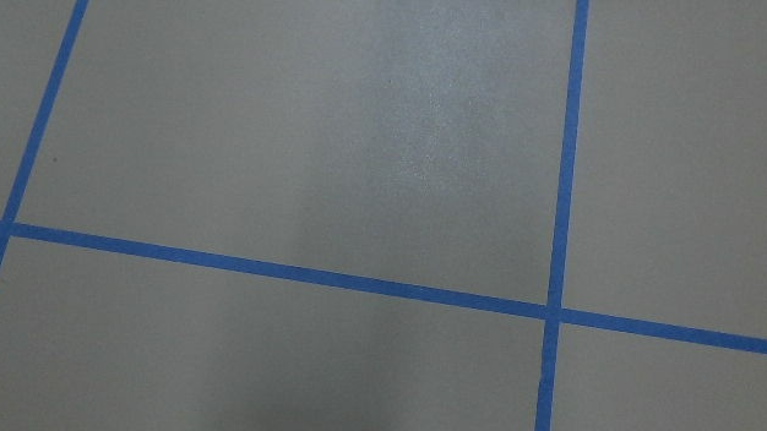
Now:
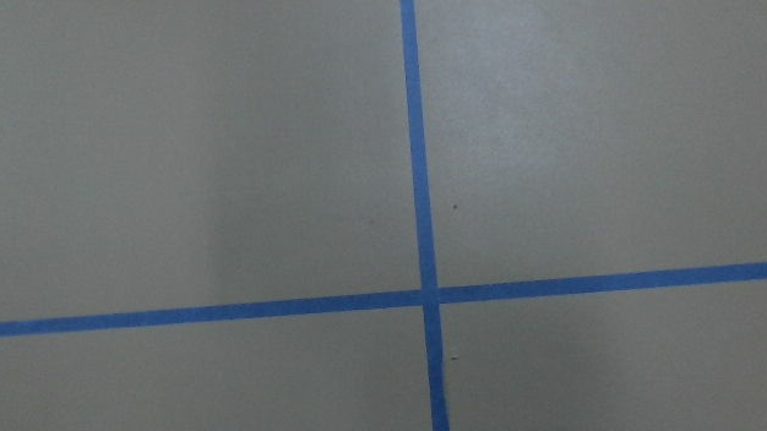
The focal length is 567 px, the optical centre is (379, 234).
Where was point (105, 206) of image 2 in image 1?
out of view
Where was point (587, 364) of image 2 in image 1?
[106, 309]
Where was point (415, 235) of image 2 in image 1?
[18, 176]
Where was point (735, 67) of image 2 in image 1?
[321, 103]
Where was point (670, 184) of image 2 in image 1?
[230, 184]
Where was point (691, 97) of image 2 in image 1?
[277, 118]
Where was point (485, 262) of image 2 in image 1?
[63, 211]
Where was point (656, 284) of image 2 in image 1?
[184, 260]
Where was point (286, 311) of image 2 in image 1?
out of view
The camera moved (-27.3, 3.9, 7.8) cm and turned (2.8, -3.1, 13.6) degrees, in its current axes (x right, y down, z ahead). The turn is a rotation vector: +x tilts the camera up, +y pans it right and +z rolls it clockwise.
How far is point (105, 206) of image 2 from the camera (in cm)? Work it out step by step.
Match in image 1: out of view, so can't triangulate
Depth by eye ≈ 39.7 cm
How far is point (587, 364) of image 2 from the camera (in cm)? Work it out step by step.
Match in image 1: (106, 309)
Lens distortion: small
Without the rotation = (106, 309) rotated by (-2.8, 3.1, -13.6) degrees = (168, 393)
Disparity in x = 168 - 587 = -419 px
Pixels from centre = 168 - 379 = -211 px
Depth = (focal length · move right - pixels from centre · move ahead) / disparity = (567 · (-27.3) - (-211) · 7.8) / (-419) = (-15479.1 - (-1645.8)) / (-419) = -13833.3 / (-419) = 33.0 cm
